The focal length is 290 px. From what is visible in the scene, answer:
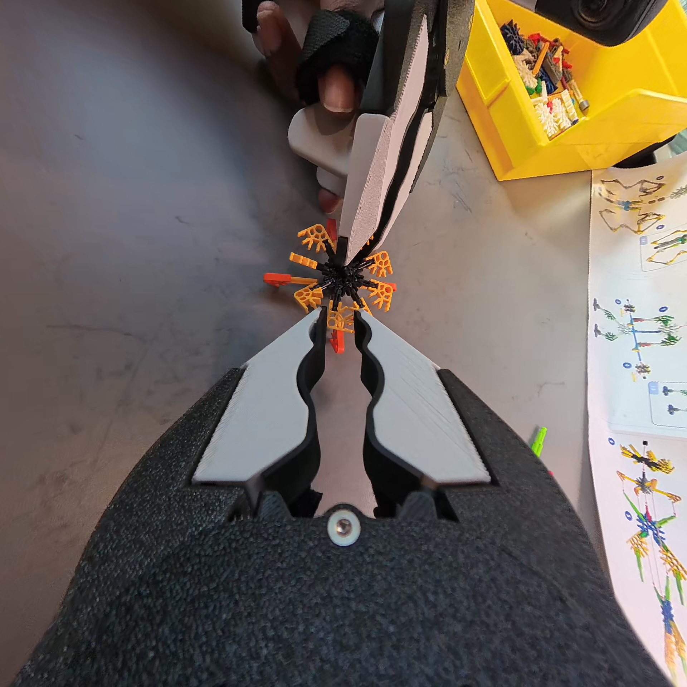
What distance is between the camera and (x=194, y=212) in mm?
155

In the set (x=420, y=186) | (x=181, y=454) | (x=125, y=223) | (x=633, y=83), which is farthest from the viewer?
(x=633, y=83)

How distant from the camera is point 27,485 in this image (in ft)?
0.354

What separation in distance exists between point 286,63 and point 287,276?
116mm

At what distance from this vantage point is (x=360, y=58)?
0.396 ft

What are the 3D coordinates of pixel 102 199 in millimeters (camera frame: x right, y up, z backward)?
(-116, 69, -138)

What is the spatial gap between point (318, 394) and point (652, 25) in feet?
1.882

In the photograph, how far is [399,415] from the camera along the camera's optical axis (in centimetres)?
7.9

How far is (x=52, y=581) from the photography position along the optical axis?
0.346 ft

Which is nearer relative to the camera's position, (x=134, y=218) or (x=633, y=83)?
(x=134, y=218)

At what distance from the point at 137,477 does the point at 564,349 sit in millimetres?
332

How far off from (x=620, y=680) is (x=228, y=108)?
0.842 ft

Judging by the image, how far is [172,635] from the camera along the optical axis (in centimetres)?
4.0

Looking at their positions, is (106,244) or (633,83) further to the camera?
(633,83)

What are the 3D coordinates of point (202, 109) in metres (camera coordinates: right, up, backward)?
(-0.083, 0.137, -0.169)

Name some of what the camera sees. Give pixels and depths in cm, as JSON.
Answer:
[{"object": "yellow plastic bin", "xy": [557, 122], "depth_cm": 34.5}, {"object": "white printed instruction sheet", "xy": [639, 371], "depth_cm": 28.6}, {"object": "loose green rod", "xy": [539, 440], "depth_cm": 22.6}]

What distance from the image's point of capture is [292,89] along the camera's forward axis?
173 millimetres

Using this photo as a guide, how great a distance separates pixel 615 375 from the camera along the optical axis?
0.292m
